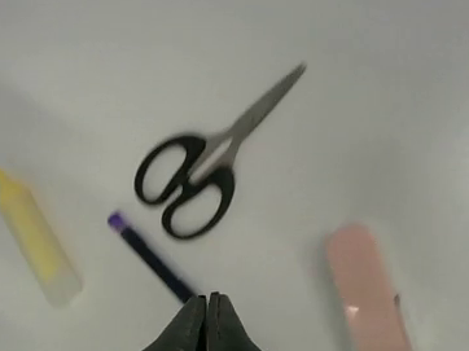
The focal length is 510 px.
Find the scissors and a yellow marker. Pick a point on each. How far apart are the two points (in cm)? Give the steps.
Scissors: pixel (196, 145), depth ~ 28.6 cm
Yellow marker: pixel (38, 242), depth ~ 31.5 cm
Gap in the image plane ~ 11.3 cm
Depth gap = 31.5 - 28.6 = 2.9 cm
Distance = sqrt(gap in the image plane**2 + depth gap**2) = sqrt(11.3**2 + 2.9**2) = 11.7 cm
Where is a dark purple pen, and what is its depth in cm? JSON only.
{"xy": [179, 288], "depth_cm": 28.7}
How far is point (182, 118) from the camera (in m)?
0.291
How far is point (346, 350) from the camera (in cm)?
25.4
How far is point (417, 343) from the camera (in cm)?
24.2
